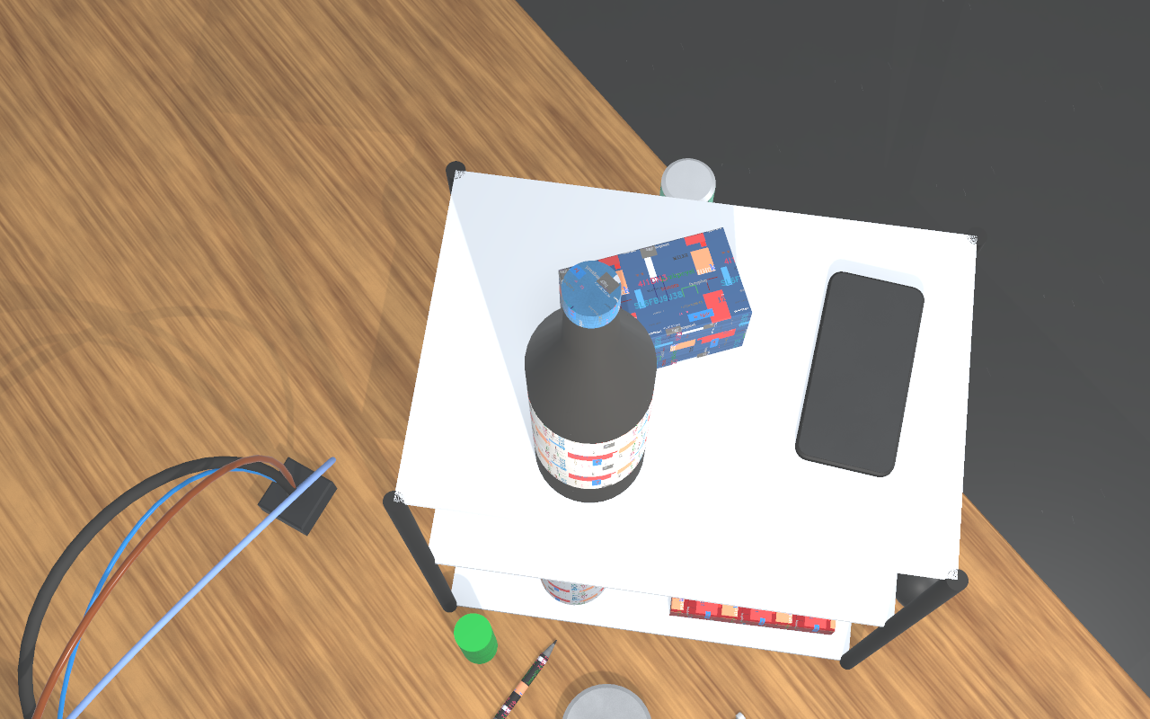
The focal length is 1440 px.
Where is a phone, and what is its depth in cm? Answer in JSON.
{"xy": [860, 375], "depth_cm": 101.1}
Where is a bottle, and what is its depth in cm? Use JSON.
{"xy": [590, 388], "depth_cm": 79.1}
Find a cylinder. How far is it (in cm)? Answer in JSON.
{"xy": [475, 638], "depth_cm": 130.3}
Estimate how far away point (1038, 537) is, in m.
2.30
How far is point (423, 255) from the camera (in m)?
1.52
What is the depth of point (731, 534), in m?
0.98
